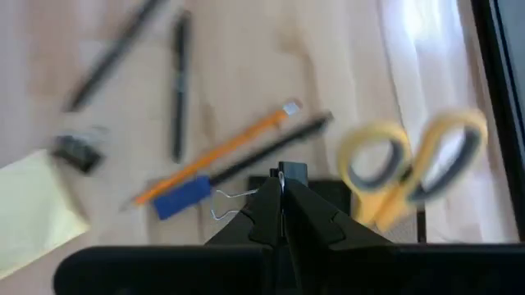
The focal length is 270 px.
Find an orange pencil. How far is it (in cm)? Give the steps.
Position in the image: (290, 109)
Edge pixels: (136, 203), (299, 102)
Size in the image = sqrt((299 - 136)^2 + (203 - 102)^2) = 192 px
True size ≈ 17.6 cm
Depth = focal length * true size / size in the image = 270 * 17.6 / 192 = 24.8 cm
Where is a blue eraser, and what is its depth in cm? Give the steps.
Position in the image: (186, 195)
Edge pixels: (156, 210), (209, 183)
Size in the image = sqrt((209 - 156)^2 + (210 - 183)^2) = 59 px
True size ≈ 5.0 cm
Depth = focal length * true size / size in the image = 270 * 5.0 / 59 = 22.9 cm
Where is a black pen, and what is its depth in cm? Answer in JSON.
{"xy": [183, 25], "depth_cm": 25.1}
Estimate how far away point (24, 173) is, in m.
0.209
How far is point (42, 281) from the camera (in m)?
0.203
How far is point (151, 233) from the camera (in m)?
0.224
